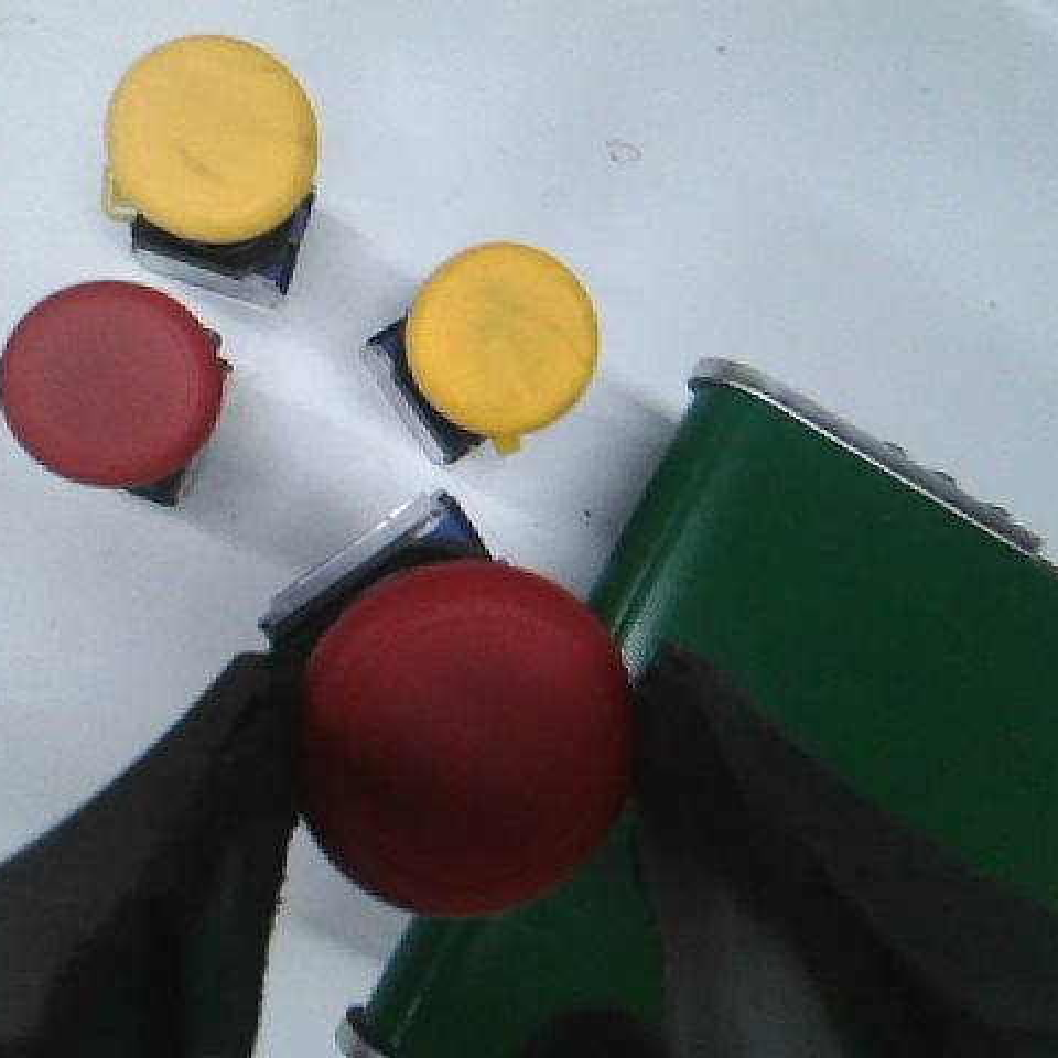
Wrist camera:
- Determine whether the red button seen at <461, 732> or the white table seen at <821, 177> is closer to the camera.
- the red button
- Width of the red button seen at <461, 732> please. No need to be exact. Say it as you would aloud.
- thirty-four millimetres
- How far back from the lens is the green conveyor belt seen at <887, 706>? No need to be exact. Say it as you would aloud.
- two hundred thirty millimetres
